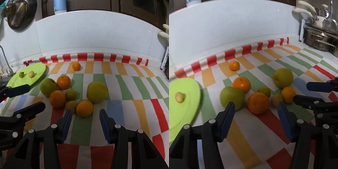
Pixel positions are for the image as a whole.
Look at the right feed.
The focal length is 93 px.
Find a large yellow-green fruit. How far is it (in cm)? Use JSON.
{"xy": [282, 78], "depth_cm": 20.1}
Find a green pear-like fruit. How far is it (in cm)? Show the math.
Location: (232, 96)
Endpoints: (219, 95), (245, 101)
Apparent span = sqrt((245 - 219)**2 + (101 - 95)**2) = 27 px
Real span ~ 5.0 cm
Depth = focal length * real span / apparent span = 93 * 5.0 / 27 = 17.2 cm
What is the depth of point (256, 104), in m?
0.157
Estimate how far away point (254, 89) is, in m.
0.225
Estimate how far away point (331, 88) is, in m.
0.123
